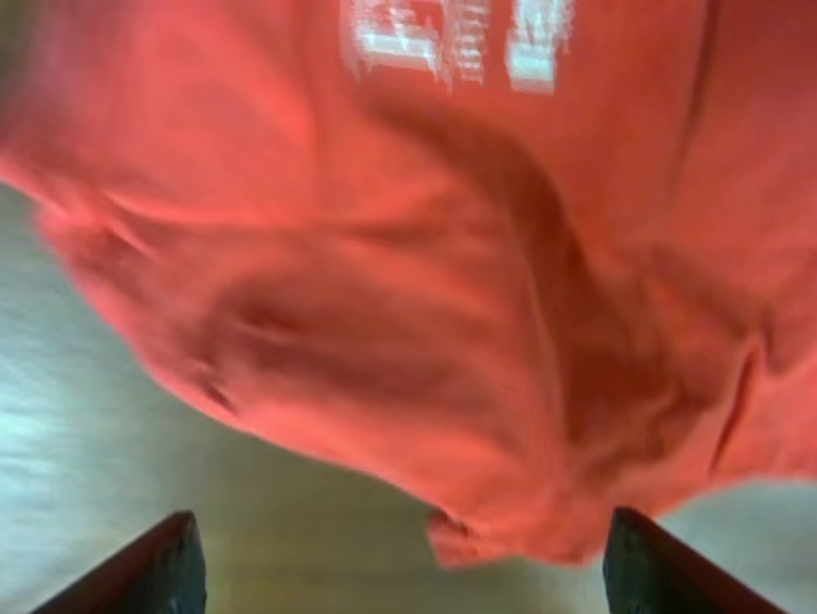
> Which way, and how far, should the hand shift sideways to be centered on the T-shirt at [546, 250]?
right by 5.0 cm
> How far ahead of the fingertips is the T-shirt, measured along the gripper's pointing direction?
~13.5 cm
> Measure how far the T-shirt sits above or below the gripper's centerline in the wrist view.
up by 0.4 cm
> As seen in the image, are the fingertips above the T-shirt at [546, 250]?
no
